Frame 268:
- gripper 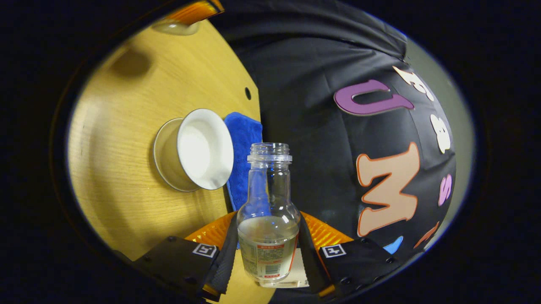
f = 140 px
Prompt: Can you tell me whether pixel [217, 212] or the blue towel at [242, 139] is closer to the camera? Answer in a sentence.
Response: Pixel [217, 212] is closer.

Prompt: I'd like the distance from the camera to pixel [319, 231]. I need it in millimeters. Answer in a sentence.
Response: The camera is 89 mm from pixel [319, 231].

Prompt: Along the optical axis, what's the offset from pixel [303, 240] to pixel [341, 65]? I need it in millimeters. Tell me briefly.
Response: By about 378 mm.

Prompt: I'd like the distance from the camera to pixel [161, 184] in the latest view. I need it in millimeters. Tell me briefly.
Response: Roughly 115 mm from the viewpoint.

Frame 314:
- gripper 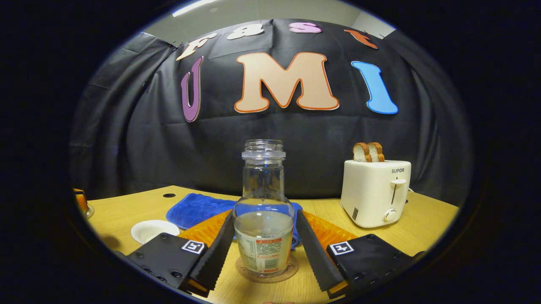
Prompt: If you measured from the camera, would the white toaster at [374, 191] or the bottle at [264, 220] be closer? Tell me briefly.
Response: Closer: the bottle

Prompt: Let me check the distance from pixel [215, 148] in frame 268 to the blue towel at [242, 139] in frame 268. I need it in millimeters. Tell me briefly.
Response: Just about 162 mm.

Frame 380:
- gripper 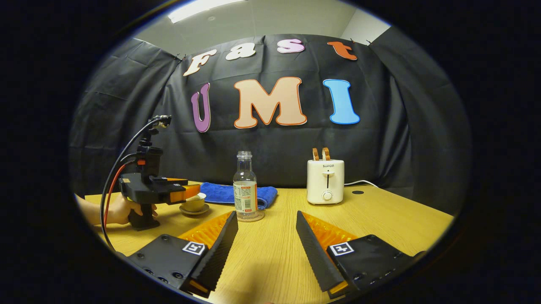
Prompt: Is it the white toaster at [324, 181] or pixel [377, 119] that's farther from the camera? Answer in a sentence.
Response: I'd go with pixel [377, 119].

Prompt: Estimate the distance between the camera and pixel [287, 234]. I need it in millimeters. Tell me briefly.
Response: About 260 mm.

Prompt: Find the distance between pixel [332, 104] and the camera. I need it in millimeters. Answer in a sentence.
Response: The depth is 599 mm.

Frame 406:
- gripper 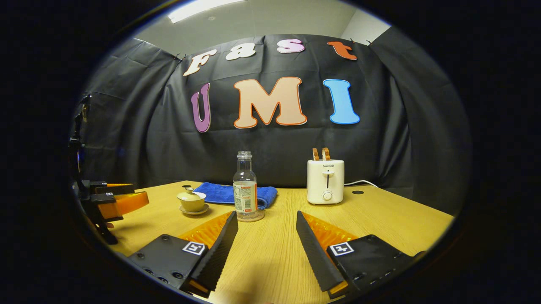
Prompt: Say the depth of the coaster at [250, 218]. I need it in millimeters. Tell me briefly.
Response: 337 mm, roughly.

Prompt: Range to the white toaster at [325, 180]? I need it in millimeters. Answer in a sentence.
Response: I'd say 410 mm.

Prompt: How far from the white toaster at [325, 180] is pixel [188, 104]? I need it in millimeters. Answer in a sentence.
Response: They're about 948 mm apart.

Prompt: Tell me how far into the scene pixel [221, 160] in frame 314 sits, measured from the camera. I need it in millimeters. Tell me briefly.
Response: Maybe 498 mm.

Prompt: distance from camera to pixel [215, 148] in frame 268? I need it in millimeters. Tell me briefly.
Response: Estimated at 166 mm.

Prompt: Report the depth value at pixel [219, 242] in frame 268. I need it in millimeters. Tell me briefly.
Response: Approximately 71 mm.

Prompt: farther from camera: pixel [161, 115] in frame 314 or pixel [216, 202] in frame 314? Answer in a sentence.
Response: The more distant is pixel [161, 115] in frame 314.

